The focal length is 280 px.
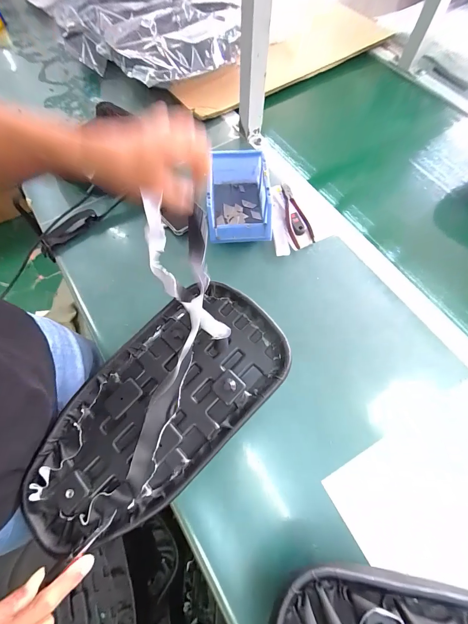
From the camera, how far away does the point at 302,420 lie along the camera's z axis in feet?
1.56

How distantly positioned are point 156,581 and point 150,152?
879 millimetres

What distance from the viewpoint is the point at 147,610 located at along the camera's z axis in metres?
0.70

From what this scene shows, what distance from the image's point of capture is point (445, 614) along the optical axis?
28.2 cm

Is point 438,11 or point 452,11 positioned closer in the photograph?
point 438,11

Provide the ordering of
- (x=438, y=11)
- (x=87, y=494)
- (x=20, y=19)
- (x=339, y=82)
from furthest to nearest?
(x=20, y=19)
(x=339, y=82)
(x=438, y=11)
(x=87, y=494)

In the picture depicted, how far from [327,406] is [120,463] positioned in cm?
32.2

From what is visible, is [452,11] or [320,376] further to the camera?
[452,11]

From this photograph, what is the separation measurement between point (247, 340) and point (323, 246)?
28.8 centimetres

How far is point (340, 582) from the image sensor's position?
288mm

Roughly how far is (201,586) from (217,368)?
666 mm

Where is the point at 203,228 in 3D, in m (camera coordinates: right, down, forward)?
(-0.043, -0.117, 0.391)

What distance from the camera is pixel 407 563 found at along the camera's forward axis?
339 millimetres

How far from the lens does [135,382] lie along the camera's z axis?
0.38 metres

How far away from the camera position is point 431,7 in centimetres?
72.9

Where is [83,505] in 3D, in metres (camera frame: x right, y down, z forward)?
(-0.180, 0.232, 0.337)

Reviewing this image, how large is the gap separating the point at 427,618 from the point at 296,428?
0.783 feet

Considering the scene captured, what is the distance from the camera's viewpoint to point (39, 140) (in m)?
0.26

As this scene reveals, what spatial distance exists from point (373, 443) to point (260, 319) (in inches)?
10.03

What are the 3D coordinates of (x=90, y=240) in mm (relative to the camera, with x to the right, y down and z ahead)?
(-296, -148, 577)

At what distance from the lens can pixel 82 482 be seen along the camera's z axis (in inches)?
13.64

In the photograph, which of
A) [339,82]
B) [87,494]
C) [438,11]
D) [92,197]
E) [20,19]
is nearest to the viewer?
[87,494]

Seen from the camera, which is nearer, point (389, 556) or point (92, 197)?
point (389, 556)
